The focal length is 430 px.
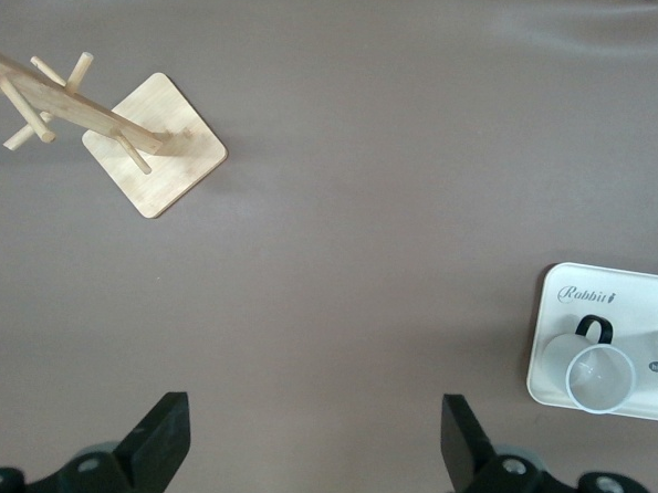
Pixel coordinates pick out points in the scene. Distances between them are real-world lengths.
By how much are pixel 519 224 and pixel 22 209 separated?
75.9cm

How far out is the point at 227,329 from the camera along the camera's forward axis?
0.662m

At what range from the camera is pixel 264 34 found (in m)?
0.645

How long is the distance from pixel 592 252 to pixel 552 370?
7.52 inches

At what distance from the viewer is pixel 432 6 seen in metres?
0.634

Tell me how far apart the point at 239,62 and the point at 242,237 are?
26.1 cm

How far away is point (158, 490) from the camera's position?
128 mm

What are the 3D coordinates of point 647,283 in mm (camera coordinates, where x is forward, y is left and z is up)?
(635, -488, -57)

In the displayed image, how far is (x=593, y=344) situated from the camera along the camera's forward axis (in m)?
0.577

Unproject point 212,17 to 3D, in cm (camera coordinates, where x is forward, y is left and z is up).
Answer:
(64.7, 17.3, 34.2)

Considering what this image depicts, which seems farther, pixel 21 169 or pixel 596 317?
pixel 21 169

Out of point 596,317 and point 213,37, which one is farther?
point 213,37

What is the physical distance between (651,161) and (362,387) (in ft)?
1.830

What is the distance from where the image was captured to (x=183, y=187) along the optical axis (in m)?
0.650

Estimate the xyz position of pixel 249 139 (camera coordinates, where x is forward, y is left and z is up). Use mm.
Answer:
(651, 119, 160)

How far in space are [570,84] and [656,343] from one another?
41.8 centimetres

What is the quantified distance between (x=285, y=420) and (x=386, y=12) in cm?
63.7

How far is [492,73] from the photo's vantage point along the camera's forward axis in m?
0.634

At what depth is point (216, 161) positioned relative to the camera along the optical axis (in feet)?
2.123

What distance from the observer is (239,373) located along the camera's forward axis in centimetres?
66.3
